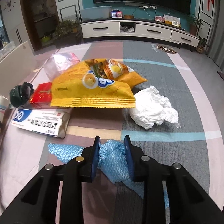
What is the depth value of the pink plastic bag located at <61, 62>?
Around 18.1cm
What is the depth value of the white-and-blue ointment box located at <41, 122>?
Around 13.9cm
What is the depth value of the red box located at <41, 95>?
Around 17.3cm
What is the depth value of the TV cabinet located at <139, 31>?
Around 124.9cm
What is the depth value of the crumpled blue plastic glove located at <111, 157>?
Around 10.0cm
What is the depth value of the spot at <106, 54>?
Around 28.7cm
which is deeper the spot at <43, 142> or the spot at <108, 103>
The spot at <43, 142>
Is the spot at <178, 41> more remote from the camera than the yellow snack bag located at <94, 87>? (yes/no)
Yes
